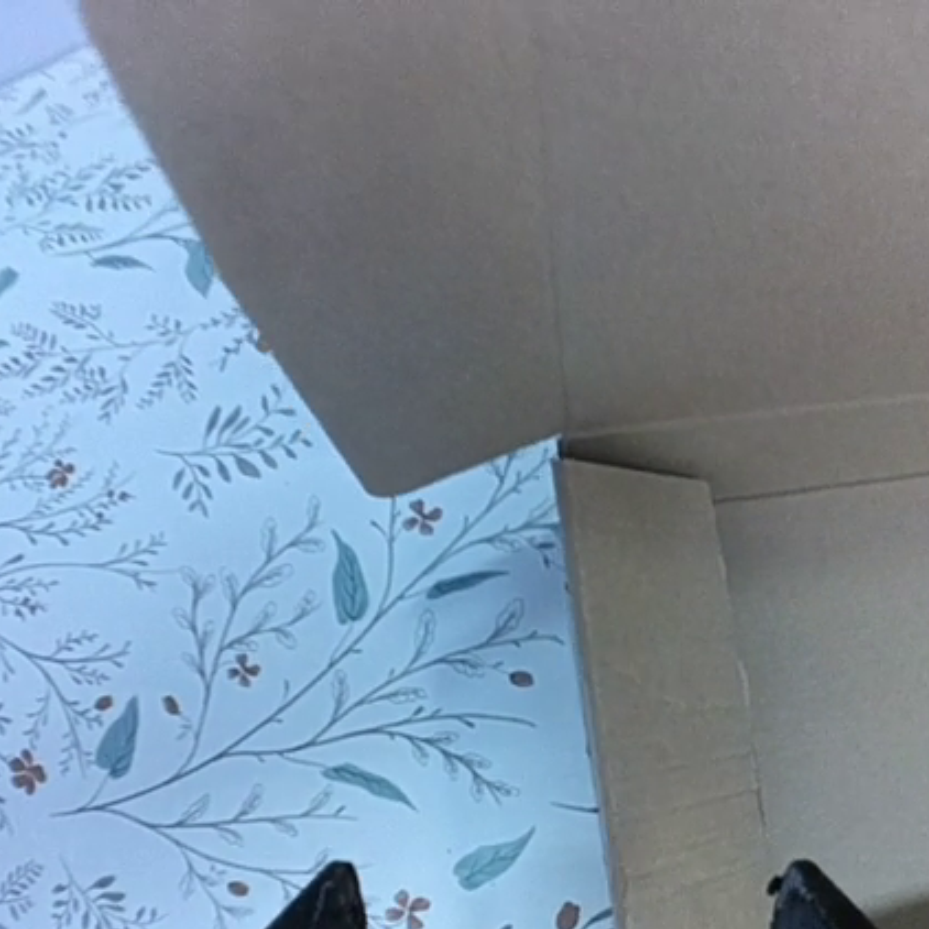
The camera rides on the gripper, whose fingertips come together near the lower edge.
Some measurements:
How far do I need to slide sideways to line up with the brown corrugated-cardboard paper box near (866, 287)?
Right: 0.065 m.
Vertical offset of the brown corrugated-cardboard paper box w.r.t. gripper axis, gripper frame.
Up: 0.069 m.
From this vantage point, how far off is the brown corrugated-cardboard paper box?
Roughly 0.152 m.
